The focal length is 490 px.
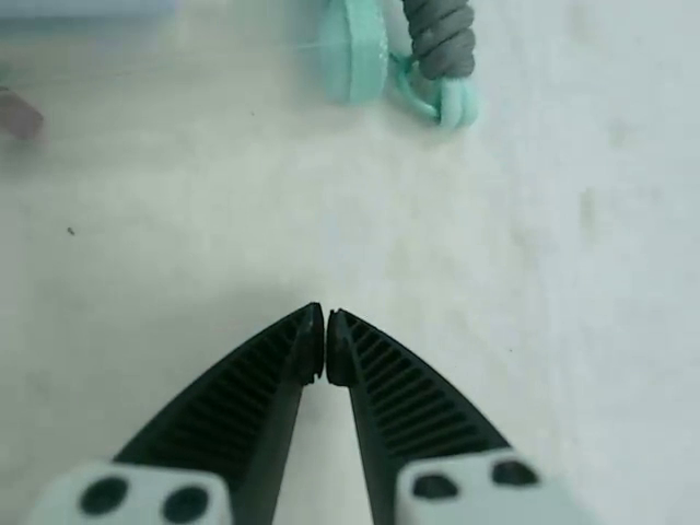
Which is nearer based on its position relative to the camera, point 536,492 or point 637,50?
point 536,492

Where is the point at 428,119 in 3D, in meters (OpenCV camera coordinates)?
(0.023, -0.050, 0.174)

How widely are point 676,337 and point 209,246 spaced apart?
16.6cm

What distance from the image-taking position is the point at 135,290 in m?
0.162

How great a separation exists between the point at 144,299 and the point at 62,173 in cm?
4.9

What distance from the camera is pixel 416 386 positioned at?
103 mm

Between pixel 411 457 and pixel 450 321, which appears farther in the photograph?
pixel 450 321

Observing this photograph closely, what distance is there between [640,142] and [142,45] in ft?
0.583

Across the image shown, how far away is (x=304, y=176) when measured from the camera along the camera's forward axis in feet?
0.555

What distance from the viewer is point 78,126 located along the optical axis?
6.46 inches

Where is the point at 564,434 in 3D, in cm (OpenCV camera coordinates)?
(7.0, 5.9, 17.1)

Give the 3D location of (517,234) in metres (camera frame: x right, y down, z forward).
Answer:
(0.055, -0.010, 0.175)

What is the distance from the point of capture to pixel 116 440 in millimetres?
159

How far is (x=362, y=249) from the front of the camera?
0.170m

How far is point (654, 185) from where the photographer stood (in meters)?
0.179

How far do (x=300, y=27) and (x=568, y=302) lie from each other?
134mm

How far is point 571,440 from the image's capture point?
0.171 metres

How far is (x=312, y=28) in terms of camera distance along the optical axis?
17.2 centimetres

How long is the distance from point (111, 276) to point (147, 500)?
0.107 meters

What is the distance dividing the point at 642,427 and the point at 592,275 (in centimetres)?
5.5

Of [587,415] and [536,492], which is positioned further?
[587,415]
